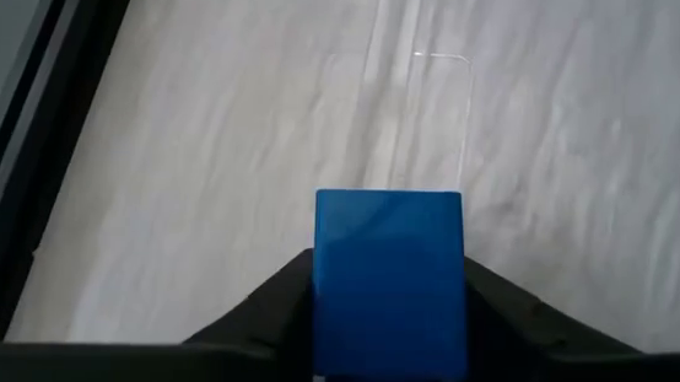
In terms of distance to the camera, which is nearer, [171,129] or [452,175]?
[452,175]

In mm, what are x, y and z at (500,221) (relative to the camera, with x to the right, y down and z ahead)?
(44, 8, 110)

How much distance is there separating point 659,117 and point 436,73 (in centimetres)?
6.1

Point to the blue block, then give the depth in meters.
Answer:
(388, 285), 0.082 meters

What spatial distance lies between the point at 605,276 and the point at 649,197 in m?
0.024

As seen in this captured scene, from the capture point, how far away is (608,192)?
10.7cm

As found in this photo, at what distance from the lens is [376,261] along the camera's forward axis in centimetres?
8.3

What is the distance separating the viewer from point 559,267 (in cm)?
10.5

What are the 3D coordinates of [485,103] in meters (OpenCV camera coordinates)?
(0.043, -0.026, 0.119)

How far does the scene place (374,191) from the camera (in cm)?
8.8

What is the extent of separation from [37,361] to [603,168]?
0.125 meters

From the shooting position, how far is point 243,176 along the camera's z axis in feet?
0.423

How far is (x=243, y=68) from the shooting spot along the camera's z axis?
0.139m

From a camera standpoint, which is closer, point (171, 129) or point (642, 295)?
point (642, 295)

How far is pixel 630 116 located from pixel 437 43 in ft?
0.190

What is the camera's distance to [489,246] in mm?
109

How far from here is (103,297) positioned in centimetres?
12.8

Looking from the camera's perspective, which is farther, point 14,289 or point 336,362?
point 14,289
